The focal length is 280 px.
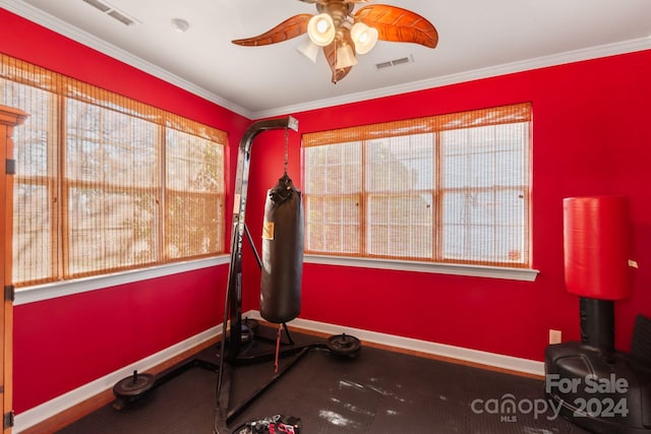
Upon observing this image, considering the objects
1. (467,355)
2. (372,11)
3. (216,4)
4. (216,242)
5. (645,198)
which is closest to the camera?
(372,11)

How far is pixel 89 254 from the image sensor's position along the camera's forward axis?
221 centimetres

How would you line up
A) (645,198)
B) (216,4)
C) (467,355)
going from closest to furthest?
1. (216,4)
2. (645,198)
3. (467,355)

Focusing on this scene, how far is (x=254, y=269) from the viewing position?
384 cm

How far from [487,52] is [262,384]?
3.36 meters

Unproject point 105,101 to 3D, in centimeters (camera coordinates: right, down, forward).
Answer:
(-179, -94, 230)

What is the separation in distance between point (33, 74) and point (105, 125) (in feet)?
1.58

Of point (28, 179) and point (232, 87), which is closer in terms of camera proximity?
point (28, 179)

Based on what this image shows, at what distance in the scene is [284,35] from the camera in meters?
1.55

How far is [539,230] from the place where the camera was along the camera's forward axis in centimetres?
253

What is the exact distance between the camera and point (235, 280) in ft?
8.99

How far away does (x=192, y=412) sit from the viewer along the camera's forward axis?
206cm

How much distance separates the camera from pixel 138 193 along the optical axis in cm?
255

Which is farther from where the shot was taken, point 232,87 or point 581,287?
point 232,87

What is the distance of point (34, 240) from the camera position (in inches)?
75.4

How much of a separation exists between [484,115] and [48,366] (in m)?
4.07

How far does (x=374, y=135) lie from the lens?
3.19 metres

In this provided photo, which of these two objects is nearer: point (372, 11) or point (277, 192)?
point (372, 11)

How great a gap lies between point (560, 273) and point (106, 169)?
3922 millimetres

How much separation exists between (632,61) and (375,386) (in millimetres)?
3338

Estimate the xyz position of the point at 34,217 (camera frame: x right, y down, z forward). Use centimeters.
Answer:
(-196, 0, 191)

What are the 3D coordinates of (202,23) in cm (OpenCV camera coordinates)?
(-88, -139, 204)

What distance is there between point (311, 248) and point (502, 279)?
2066 mm
